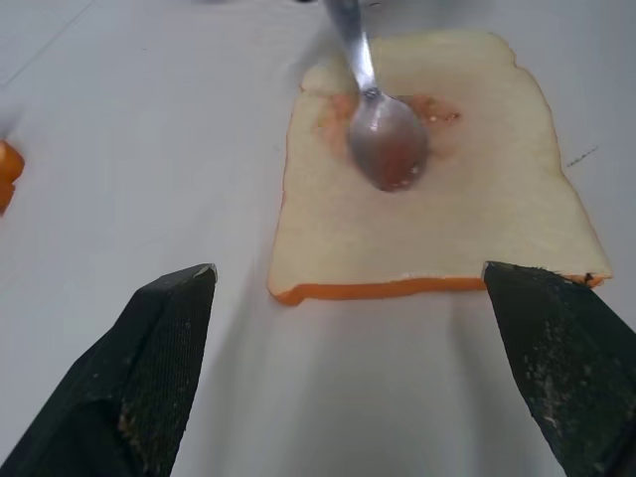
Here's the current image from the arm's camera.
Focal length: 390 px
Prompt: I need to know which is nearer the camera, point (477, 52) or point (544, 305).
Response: point (544, 305)

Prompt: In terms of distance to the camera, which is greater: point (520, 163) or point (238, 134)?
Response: point (238, 134)

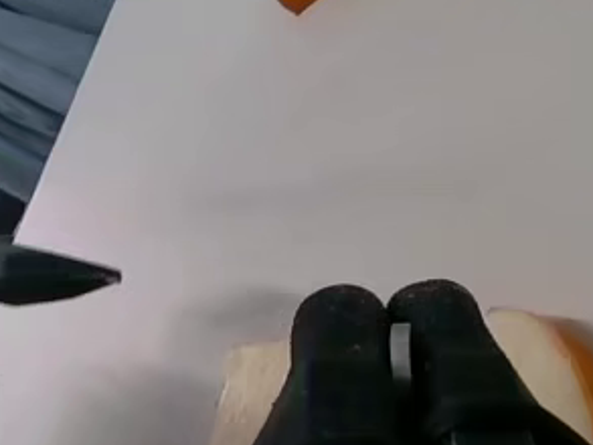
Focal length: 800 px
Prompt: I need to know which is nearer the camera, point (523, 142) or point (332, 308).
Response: point (332, 308)

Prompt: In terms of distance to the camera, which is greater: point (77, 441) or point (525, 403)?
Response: point (77, 441)

